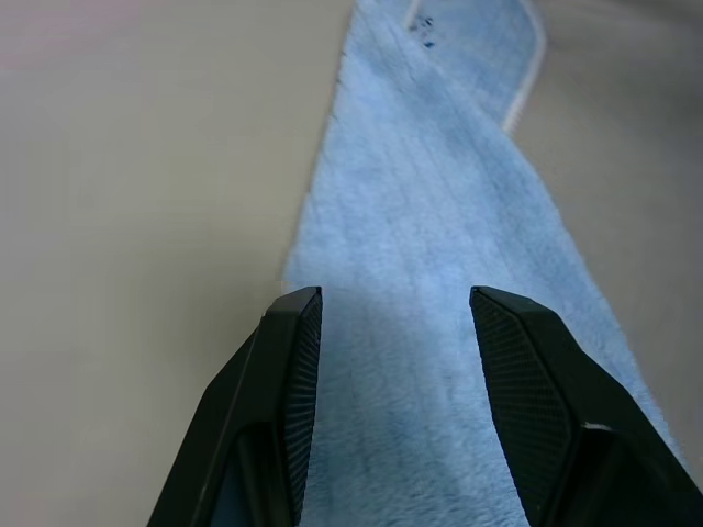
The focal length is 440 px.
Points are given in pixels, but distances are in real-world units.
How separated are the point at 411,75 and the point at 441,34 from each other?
5.7 centimetres

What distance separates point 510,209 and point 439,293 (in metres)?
0.052

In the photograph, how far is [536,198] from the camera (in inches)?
6.97

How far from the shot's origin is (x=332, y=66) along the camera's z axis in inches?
9.04

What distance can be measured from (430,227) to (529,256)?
0.129ft

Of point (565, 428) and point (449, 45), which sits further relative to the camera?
point (449, 45)

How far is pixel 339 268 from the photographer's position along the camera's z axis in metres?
0.156

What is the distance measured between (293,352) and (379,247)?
0.316 feet

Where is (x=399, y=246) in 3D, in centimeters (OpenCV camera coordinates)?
(1.8, -0.7, 16.3)

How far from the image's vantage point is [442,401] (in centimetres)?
12.5

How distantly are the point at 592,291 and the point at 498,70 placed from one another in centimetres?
14.0

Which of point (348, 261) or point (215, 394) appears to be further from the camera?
point (348, 261)

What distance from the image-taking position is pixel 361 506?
10.7 centimetres

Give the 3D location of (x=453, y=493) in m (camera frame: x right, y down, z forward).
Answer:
(0.026, 0.058, 0.109)

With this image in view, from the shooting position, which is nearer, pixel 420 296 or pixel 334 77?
pixel 420 296

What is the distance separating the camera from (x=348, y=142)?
0.195 metres

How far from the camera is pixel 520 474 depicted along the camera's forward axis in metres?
0.075

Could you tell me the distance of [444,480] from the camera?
111mm

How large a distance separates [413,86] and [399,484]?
17.8cm

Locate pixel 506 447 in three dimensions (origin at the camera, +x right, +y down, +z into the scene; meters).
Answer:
(0.029, 0.034, 0.080)

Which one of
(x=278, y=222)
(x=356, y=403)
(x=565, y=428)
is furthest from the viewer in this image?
(x=278, y=222)

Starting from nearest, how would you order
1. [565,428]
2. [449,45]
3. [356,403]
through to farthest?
1. [565,428]
2. [356,403]
3. [449,45]

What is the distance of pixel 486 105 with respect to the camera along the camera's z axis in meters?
0.220
